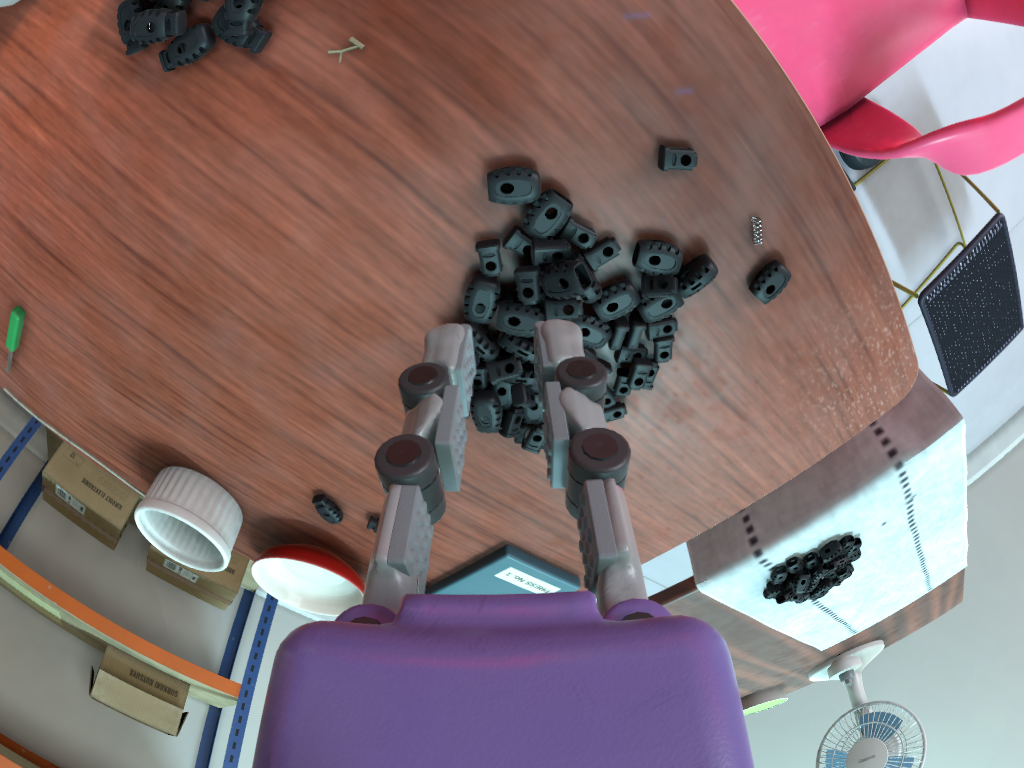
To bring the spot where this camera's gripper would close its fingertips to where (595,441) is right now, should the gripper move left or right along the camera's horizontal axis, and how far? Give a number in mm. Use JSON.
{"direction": "right", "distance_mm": 19}

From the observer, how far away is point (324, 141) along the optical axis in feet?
0.59

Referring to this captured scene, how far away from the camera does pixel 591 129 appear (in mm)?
179

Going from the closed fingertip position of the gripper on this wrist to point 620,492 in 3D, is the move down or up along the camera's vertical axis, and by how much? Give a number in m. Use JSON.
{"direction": "down", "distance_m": 0.024}

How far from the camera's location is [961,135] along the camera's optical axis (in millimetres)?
233

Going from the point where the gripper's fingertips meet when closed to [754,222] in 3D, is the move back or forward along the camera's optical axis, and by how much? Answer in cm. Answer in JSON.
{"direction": "forward", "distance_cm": 6.7}

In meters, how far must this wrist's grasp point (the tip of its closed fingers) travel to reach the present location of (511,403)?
0.13

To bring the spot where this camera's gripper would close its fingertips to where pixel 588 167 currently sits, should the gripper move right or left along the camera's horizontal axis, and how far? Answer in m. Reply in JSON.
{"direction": "right", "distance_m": 0.035}

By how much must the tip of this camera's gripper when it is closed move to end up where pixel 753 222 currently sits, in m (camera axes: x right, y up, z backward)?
(0.117, 0.074, -0.067)

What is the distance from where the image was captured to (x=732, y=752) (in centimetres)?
3.9

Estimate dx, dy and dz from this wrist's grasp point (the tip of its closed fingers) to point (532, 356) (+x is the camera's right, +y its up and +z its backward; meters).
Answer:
(0.012, 0.011, -0.101)

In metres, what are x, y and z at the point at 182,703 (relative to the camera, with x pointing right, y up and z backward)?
(-0.857, -0.831, -0.834)

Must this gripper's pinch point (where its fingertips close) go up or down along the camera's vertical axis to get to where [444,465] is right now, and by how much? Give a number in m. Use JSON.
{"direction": "down", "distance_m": 0.020}

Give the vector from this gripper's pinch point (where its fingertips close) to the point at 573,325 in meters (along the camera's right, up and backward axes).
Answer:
(0.019, 0.014, -0.002)

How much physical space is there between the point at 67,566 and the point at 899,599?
6.808 feet

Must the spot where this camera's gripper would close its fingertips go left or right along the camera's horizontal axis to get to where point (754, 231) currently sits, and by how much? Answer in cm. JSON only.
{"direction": "right", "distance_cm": 11.8}

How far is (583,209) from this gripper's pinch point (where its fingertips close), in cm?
10.9
